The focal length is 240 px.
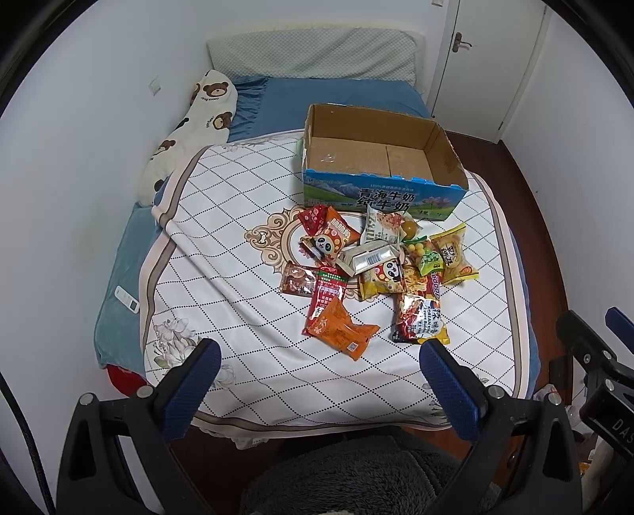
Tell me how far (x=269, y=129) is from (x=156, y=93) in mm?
679

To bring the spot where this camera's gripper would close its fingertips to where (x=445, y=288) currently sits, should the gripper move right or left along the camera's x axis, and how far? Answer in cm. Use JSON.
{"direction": "right", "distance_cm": 20.7}

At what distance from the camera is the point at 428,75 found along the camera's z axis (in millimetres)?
1253

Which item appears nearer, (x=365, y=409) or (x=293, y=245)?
(x=365, y=409)

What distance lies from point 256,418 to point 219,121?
51.64 inches

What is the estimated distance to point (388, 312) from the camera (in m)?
0.352

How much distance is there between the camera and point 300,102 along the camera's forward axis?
1157 mm

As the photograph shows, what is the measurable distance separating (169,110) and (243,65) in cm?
68.9

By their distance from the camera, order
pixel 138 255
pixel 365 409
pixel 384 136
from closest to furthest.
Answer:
pixel 365 409
pixel 384 136
pixel 138 255

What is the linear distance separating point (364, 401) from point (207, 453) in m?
1.121

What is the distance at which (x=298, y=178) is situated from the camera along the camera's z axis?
16.17 inches

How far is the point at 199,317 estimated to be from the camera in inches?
13.91

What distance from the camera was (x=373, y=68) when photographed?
4.061 ft

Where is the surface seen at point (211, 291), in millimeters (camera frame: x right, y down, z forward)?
(-167, 38, 356)

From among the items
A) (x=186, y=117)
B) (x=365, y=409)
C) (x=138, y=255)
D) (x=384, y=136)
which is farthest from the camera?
(x=186, y=117)

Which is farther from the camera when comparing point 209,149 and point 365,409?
point 209,149

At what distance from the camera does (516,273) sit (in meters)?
0.342

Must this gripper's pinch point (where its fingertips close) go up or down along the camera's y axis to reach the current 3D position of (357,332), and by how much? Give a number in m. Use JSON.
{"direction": "down", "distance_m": 0.059}

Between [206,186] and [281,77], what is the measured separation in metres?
1.505

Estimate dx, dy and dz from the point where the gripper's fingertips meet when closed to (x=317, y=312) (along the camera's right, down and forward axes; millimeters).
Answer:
(-1, 31, 219)

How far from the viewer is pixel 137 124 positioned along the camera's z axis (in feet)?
2.454

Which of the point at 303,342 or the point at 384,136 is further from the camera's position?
the point at 384,136

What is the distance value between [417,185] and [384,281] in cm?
16.4

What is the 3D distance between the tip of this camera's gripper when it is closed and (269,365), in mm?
245

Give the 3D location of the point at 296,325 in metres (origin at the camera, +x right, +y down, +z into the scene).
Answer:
(-0.031, 0.085, 0.348)

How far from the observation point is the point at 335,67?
1.254m

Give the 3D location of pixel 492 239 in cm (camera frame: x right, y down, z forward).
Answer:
(33.4, -5.4, 37.8)
